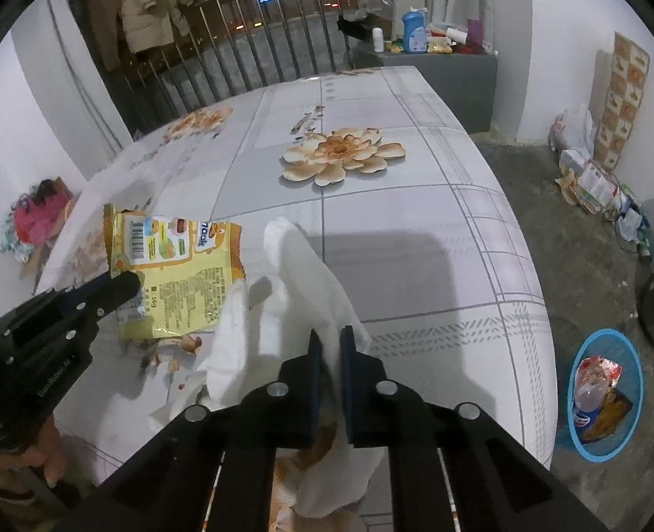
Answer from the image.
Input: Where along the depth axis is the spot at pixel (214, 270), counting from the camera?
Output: 16.3 cm
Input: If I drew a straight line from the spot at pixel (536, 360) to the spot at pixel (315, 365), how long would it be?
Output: 12.2 cm
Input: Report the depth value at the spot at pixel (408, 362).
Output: 11.9 cm
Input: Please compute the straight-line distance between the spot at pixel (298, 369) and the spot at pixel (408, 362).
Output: 6.1 cm
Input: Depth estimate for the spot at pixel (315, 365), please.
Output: 8.7 cm
